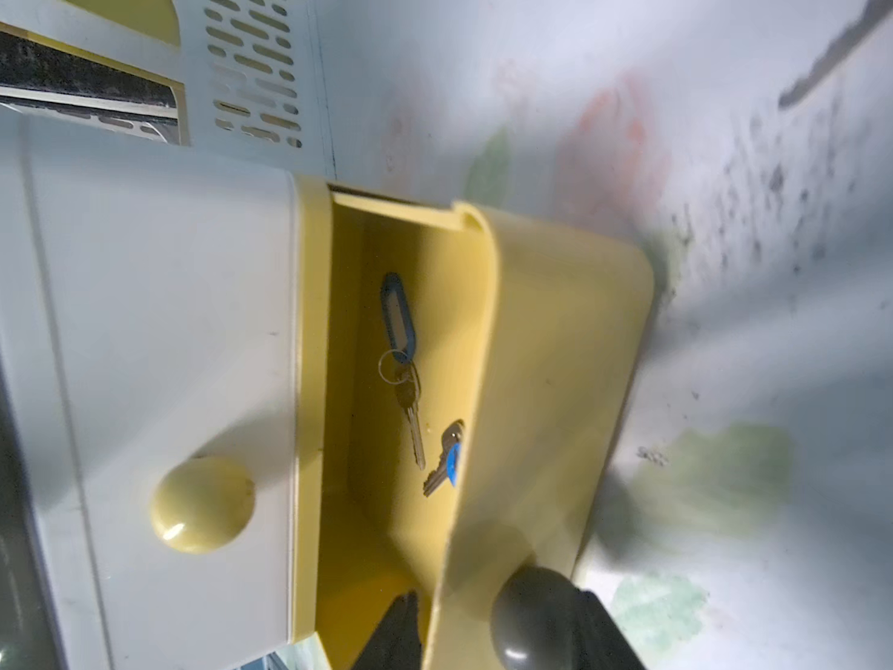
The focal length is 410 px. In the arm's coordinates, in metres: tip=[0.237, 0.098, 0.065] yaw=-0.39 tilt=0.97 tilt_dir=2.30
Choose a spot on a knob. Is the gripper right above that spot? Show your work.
Knob: at (532, 630)
Where the gripper would land: (563, 573)
Error right in the image ≈ 0.000 m
Error up in the image ≈ -0.011 m
Image right, in the arm's axes = (cos(yaw), sin(yaw)) = (cos(-0.39), sin(-0.39)) = (0.925, -0.380)
Image up, in the arm's axes = (-sin(yaw), cos(yaw)) = (0.380, 0.925)
Move = error right × image right + error up × image up = 0.000 × (0.925, -0.380) + (-0.011) × (0.380, 0.925) = (-0.004, -0.010) m
Goal = tip + move = (0.237, 0.098) + (-0.004, -0.010) = (0.233, 0.088) m
Length of the move = √((-0.004)² + (-0.010)²) = 0.011 m
Lined up (within 0.02 m)? 0.011 < 0.02, so yes
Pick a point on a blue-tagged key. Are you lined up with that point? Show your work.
Blue-tagged key: at (399, 328)
Where the gripper would land: (563, 573)
Error right in the image ≈ -0.138 m
Error up in the image ≈ 0.062 m
Image right, in the arm's axes = (cos(yaw), sin(yaw)) = (cos(-0.39), sin(-0.39)) = (0.925, -0.380)
Image up, in the arm's axes = (-sin(yaw), cos(yaw)) = (0.380, 0.925)
Move = error right × image right + error up × image up = -0.138 × (0.925, -0.380) + 0.062 × (0.380, 0.925) = (-0.104, 0.110) m
Goal = tip + move = (0.237, 0.098) + (-0.104, 0.110) = (0.133, 0.208) m
Length of the move = √((-0.104)² + 0.110²) = 0.151 m
Lined up (within 0.02 m)? 0.151 ≥ 0.02, so no
